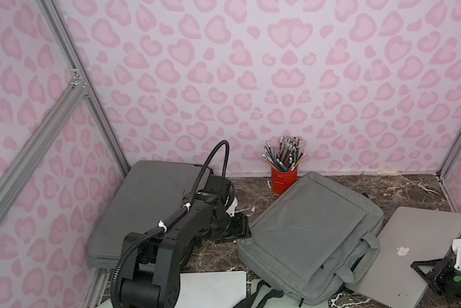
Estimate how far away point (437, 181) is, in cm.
123.2
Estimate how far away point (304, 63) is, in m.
0.956
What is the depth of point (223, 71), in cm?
97.2
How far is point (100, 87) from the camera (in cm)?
99.8
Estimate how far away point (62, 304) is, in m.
0.881
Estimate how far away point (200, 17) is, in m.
0.861
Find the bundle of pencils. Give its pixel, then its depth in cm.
(285, 158), 111.3 cm
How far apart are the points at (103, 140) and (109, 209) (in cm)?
23.4
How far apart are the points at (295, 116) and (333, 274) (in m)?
0.523
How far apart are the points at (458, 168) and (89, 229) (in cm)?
127.8
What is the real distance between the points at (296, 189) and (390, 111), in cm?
39.8
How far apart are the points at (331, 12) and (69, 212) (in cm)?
89.8
